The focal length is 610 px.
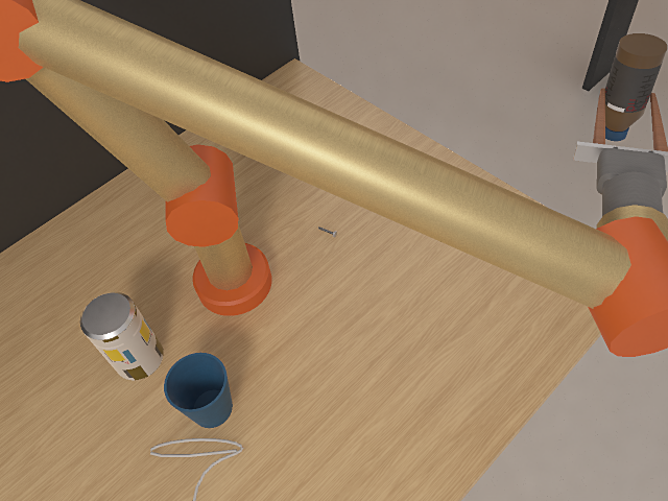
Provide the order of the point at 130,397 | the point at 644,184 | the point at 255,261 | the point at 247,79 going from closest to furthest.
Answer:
the point at 247,79, the point at 644,184, the point at 130,397, the point at 255,261

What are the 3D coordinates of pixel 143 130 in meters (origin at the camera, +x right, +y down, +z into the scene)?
(-0.191, -0.120, 0.613)

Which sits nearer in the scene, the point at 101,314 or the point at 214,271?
the point at 101,314

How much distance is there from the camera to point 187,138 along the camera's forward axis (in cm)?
108.2

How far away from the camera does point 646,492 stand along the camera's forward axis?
1540 mm

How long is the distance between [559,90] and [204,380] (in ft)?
7.005

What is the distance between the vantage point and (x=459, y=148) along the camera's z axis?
2.295 m

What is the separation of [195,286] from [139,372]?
136 mm

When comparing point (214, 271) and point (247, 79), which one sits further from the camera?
point (214, 271)

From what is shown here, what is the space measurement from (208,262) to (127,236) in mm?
234

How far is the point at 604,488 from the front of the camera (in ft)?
5.093

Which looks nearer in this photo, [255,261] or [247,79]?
[247,79]

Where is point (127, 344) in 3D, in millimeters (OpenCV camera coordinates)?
(-249, 114, 741)

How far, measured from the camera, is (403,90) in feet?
8.257

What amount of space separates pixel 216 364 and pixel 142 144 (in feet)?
0.909

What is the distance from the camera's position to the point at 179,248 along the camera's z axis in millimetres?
937

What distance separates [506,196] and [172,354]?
1.711 ft

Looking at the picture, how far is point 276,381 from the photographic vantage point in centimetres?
79.4

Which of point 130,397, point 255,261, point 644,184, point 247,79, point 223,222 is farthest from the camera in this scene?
point 255,261

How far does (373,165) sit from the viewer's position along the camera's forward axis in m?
0.490

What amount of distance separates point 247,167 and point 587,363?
48.18 inches

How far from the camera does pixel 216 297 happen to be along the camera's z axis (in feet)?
2.744

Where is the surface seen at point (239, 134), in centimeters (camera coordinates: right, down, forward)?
(-7.6, -9.4, 49.4)
